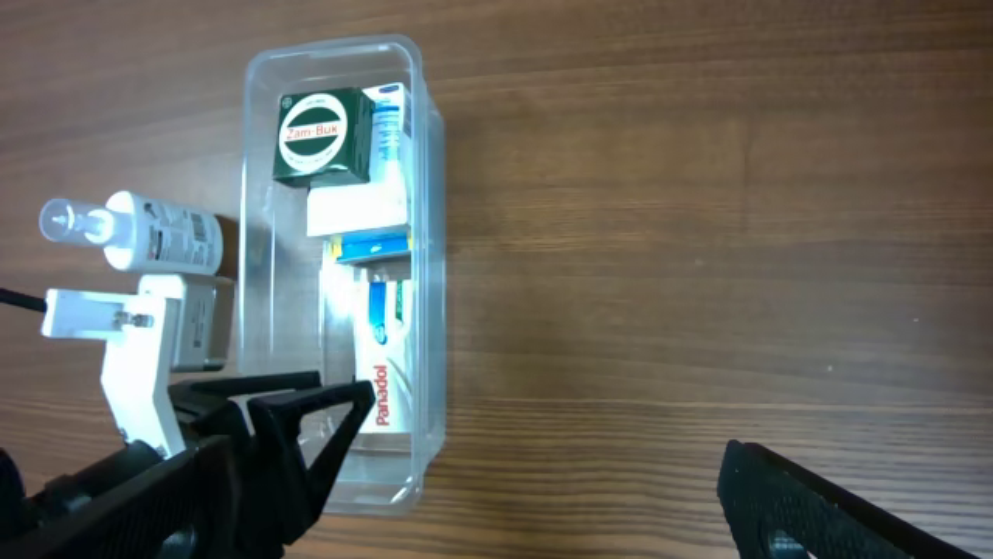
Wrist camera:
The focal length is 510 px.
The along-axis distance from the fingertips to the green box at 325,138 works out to 28 cm.
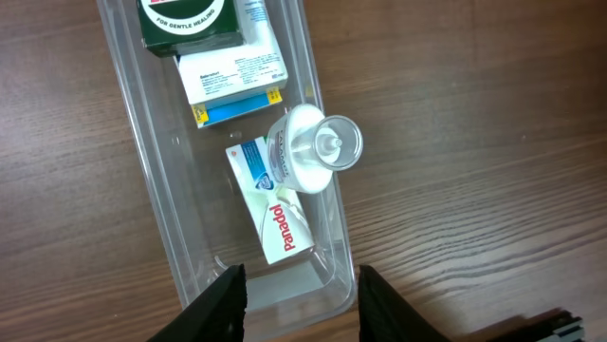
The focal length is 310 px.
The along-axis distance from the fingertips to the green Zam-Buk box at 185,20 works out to 16 cm.
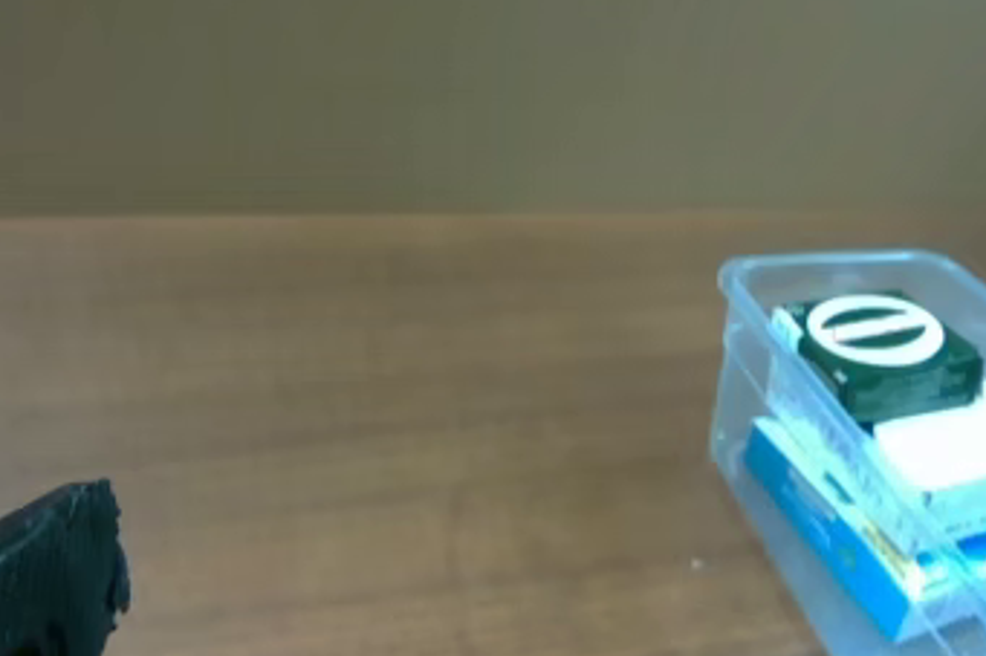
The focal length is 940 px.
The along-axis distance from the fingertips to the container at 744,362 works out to 27 cm.
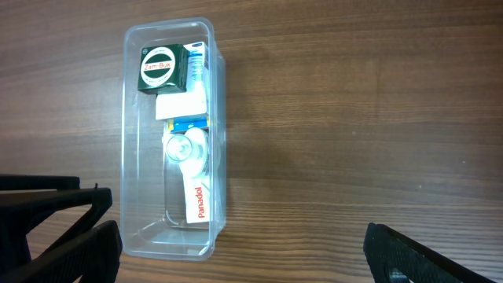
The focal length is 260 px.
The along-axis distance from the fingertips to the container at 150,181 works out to 30 cm.
